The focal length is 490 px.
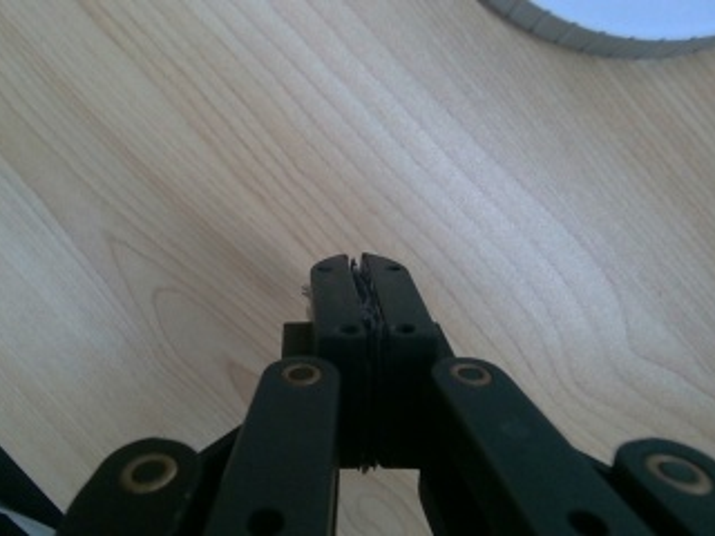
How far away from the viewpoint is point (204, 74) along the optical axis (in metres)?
0.186

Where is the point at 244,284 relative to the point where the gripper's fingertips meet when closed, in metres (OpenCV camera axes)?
(-0.044, 0.000, 0.080)

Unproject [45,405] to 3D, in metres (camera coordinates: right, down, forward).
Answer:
(-0.132, 0.058, 0.194)

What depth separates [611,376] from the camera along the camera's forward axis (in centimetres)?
19.8

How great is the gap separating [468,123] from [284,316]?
10.3 cm

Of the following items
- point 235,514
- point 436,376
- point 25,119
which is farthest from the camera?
point 25,119

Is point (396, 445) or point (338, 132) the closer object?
point (396, 445)

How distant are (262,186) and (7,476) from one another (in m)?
0.180

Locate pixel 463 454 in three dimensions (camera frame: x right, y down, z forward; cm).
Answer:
(1.3, 2.3, 6.1)

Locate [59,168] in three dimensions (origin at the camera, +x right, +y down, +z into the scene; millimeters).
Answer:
(-122, -41, 187)

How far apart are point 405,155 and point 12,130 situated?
0.160 m

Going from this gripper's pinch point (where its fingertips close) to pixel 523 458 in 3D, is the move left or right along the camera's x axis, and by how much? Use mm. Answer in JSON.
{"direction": "right", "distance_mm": 20}

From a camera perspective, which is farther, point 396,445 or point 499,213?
point 499,213

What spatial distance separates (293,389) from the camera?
6.9 centimetres

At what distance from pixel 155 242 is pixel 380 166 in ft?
0.312

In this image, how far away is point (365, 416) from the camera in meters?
0.083

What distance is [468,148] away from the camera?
0.190m

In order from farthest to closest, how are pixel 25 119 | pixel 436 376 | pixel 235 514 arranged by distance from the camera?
1. pixel 25 119
2. pixel 436 376
3. pixel 235 514

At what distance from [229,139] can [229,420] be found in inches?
4.50

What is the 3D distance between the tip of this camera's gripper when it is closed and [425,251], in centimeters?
8.6

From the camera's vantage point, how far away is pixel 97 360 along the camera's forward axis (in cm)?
19.3

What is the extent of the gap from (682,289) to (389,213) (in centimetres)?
11.5

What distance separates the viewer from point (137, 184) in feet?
0.618

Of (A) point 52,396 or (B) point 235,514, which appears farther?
(A) point 52,396

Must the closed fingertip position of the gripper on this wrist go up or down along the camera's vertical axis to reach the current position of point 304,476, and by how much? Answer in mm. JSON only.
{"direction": "down", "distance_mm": 16}

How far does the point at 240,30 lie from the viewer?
0.185 meters

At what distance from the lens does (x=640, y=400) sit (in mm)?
199
